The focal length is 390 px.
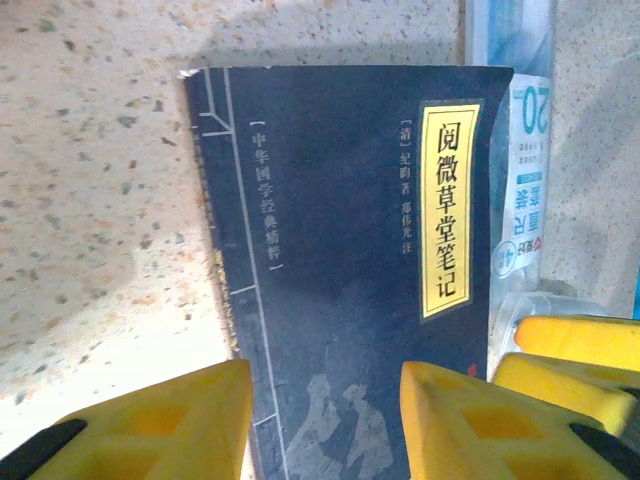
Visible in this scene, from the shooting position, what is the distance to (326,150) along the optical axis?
0.133m

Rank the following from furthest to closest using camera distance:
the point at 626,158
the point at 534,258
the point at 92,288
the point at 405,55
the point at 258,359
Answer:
the point at 626,158 > the point at 534,258 > the point at 405,55 > the point at 258,359 > the point at 92,288

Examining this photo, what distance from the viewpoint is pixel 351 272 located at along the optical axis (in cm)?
14.9

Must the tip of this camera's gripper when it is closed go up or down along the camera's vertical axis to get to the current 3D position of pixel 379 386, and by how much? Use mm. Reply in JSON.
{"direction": "down", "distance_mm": 30}

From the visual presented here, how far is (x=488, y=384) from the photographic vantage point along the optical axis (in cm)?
7.6

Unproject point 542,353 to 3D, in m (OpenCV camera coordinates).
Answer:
(0.111, 0.057, 0.192)

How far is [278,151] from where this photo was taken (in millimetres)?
124

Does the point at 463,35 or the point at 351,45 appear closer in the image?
the point at 351,45

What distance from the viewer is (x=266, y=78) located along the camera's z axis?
0.387ft

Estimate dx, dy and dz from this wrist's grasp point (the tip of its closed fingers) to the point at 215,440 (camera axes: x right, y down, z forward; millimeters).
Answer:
(-19, 0, -27)

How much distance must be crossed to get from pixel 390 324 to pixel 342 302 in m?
0.029

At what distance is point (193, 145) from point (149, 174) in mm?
16

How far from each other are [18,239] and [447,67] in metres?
0.153

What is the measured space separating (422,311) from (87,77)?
0.150m

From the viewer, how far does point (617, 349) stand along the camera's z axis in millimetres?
175

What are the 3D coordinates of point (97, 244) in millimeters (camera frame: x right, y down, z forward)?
(-61, 1, 106)

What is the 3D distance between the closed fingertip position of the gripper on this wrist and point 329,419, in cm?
7.2

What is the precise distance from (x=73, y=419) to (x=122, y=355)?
0.170 ft

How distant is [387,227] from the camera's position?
0.507ft

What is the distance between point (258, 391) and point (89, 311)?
0.060m

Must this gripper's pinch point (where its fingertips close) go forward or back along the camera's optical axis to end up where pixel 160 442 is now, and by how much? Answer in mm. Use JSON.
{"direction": "back", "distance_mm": 34}

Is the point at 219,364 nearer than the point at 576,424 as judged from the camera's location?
No

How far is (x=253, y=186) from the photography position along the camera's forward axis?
0.122 metres

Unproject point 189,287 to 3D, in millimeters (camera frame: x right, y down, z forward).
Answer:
(-41, 15, 122)

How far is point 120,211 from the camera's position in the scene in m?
0.108

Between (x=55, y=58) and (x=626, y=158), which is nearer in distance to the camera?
(x=55, y=58)

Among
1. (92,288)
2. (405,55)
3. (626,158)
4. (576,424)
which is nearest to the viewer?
(576,424)
